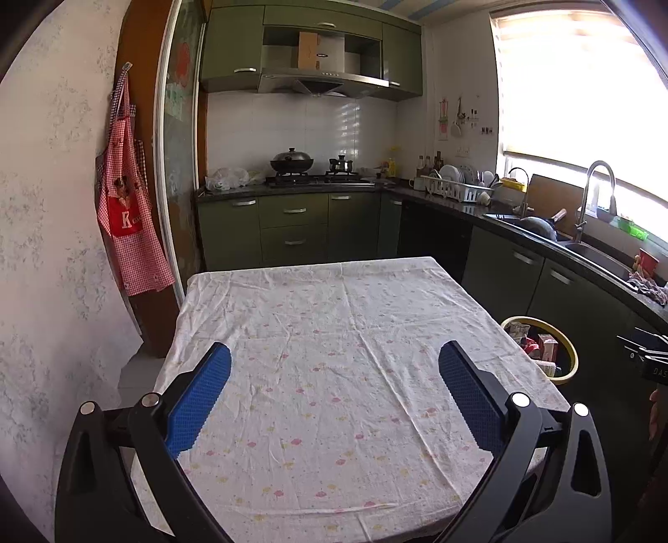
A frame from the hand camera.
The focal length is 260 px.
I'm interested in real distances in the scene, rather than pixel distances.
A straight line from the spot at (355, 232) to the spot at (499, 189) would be 1.1 m long.
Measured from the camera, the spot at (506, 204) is 1.3 m away.
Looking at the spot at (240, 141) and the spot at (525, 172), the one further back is the spot at (240, 141).
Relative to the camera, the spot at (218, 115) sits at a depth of 1.6 m.
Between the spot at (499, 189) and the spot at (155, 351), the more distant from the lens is the spot at (499, 189).
